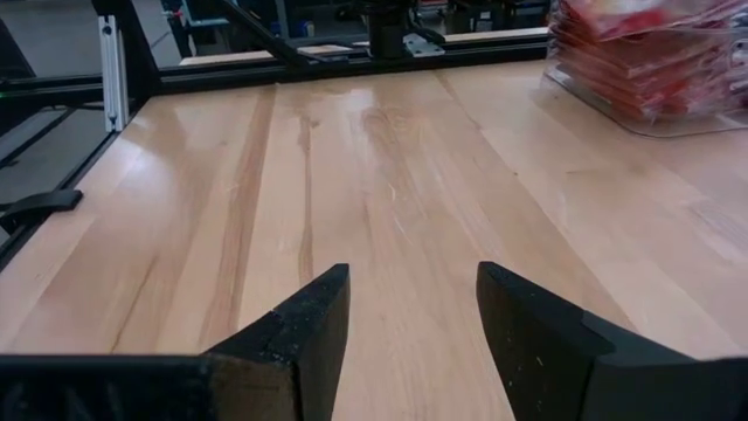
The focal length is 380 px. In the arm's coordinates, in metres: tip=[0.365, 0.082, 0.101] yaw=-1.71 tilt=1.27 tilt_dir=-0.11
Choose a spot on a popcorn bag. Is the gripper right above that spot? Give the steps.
Popcorn bag: pixel (648, 56)
Spot straight below the gripper: below the image
Error right in the image ≈ 0.246 m
Error up in the image ≈ 0.305 m
Image right, in the arm's axes = (cos(yaw), sin(yaw)) = (cos(-1.71), sin(-1.71)) = (-0.139, -0.990)
Image up, in the arm's axes = (-sin(yaw), cos(yaw)) = (0.990, -0.139)
Move = error right * image right + error up * image up = 0.246 * (-0.139, -0.990) + 0.305 * (0.990, -0.139) = (0.268, -0.286) m
New position = tip + move = (0.365, 0.082) + (0.268, -0.286) = (0.633, -0.204) m
Distance to move = sqrt(0.268^2 + (-0.286)^2) = 0.392 m
Lined up (within 0.02 m)? 0.392 >= 0.02, so no
